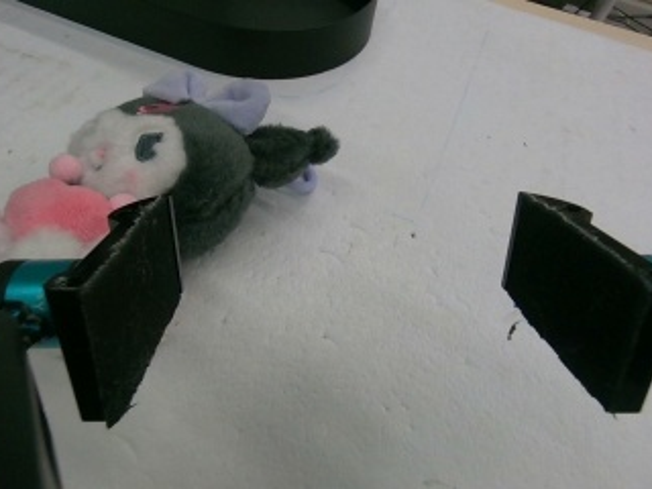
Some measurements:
> How far would I have to move to get from the plush toy at x=182, y=161 to point x=510, y=51 in a straight line?
a: 17.9cm
b: 26.4cm
b
> How far would I have to move to get from point x=96, y=437 to point x=349, y=439 in a straight line?
a: 7.9cm
b: 26.1cm
c: 17.5cm
d: 11.7cm
a
> How far would I have to move to get from point x=237, y=345 to point x=650, y=286 in a straight line?
a: 44.1cm
b: 83.9cm
c: 12.2cm
d: 23.2cm
c
> How far would I have to move to get from point x=418, y=327 to point x=485, y=426 in a straight line?
a: 4.0cm
b: 2.0cm
a
> Which is closer to where the photo was taken from, point x=650, y=286 or the plush toy at x=182, y=161?
a: the plush toy at x=182, y=161
b: point x=650, y=286
b
> Say which is nearer to the lens: point x=485, y=426 or point x=510, y=51.
a: point x=510, y=51
b: point x=485, y=426
b
